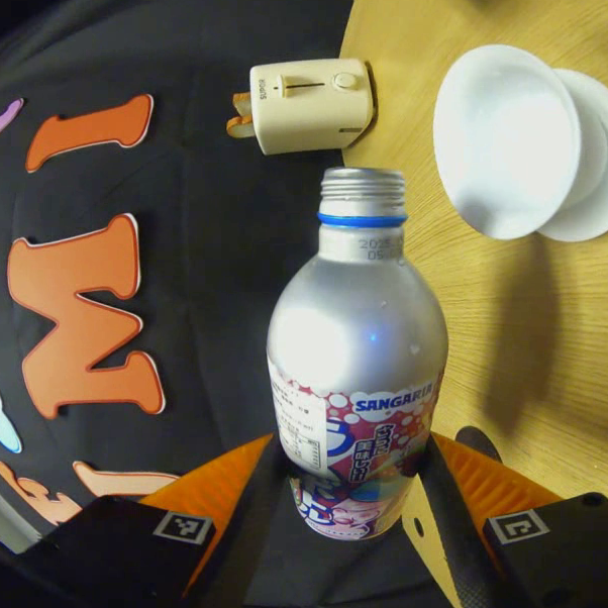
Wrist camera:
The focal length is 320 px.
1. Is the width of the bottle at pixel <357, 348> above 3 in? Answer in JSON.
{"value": false}
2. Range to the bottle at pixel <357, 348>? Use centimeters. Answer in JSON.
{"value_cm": 8.3}
